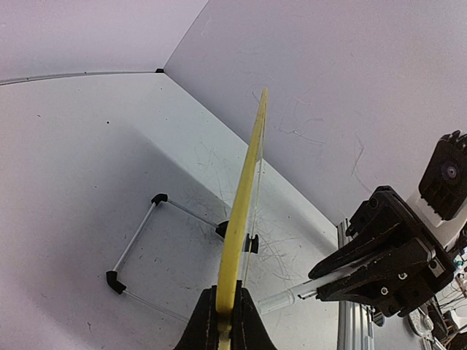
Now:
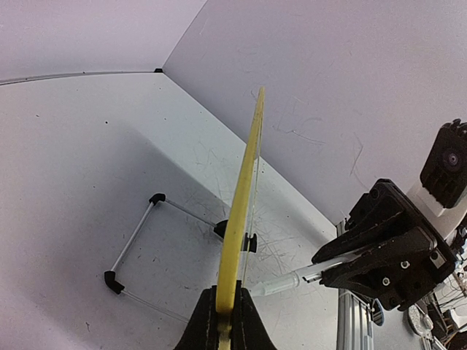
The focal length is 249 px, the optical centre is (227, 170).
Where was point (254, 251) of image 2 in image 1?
[255, 251]
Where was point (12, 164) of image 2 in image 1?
[14, 164]
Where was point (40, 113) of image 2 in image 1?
[42, 113]
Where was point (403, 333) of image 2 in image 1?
[403, 333]
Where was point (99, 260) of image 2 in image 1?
[101, 260]
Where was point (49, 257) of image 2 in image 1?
[50, 257]
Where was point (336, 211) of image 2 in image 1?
[336, 212]
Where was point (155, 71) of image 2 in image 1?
[157, 71]
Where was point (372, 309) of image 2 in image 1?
[373, 310]
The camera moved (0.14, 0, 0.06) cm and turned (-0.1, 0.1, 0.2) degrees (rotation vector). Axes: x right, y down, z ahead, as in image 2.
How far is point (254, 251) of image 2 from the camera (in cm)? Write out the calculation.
Match in image 1: (255, 251)
Lens distortion: small
Without the rotation = (255, 251) rotated by (0.1, -0.1, -0.2) degrees = (255, 250)
Parallax in x = 255 − 254 = 1 px, too small to triangulate
Depth ≈ 38.5 cm
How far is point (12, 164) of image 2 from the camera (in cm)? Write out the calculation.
Match in image 1: (14, 164)
Lens distortion: too large to triangulate
Depth ≈ 22.0 cm
